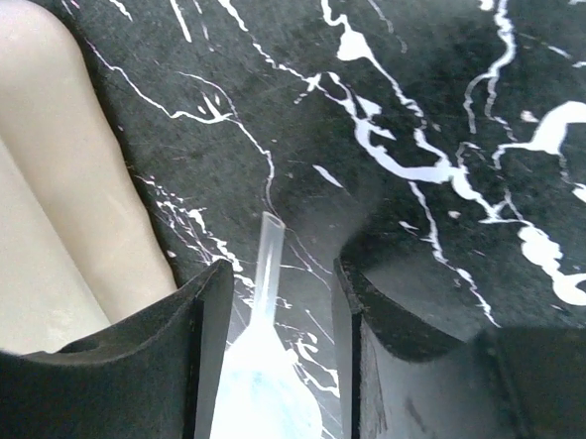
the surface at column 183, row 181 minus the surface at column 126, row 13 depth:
0.03 m.
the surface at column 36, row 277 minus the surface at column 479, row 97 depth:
0.04 m.
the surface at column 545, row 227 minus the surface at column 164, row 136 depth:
-0.05 m.
